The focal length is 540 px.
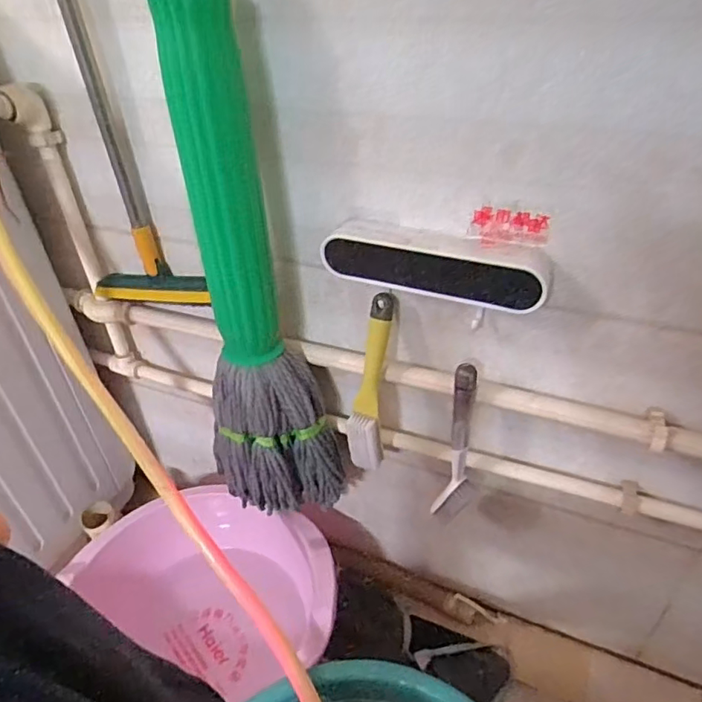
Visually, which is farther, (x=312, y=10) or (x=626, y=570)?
(x=626, y=570)

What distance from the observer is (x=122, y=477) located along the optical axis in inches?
37.53

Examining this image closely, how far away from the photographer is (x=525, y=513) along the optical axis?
28.75 inches

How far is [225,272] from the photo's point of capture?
56.1 centimetres

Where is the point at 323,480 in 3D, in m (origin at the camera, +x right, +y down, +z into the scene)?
(-0.037, 0.174, 0.728)

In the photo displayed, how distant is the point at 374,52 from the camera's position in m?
0.47

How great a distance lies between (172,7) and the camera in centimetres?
43.0

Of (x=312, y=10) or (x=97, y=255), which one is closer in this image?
(x=312, y=10)

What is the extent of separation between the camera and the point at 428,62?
45.8cm

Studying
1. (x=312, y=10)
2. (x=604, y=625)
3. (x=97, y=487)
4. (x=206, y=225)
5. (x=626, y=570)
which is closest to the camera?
(x=312, y=10)

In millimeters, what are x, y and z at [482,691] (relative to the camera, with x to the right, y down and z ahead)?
(199, 514, 814)

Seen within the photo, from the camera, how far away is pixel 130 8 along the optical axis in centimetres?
55.7

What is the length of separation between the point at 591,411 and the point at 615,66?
1.058 feet

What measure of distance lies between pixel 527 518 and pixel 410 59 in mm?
584

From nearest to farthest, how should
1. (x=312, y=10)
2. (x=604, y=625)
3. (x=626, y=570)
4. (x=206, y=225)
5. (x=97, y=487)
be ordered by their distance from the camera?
(x=312, y=10)
(x=206, y=225)
(x=626, y=570)
(x=604, y=625)
(x=97, y=487)

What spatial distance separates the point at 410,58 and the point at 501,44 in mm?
78

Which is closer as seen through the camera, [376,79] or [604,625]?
[376,79]

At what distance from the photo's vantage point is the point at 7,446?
0.75 meters

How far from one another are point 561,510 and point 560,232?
0.38 metres

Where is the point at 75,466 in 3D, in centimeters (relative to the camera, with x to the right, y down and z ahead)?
(-44.4, 18.6, 86.9)

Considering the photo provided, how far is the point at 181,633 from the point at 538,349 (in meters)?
0.72

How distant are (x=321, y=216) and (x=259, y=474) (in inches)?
13.64

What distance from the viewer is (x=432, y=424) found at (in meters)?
0.72
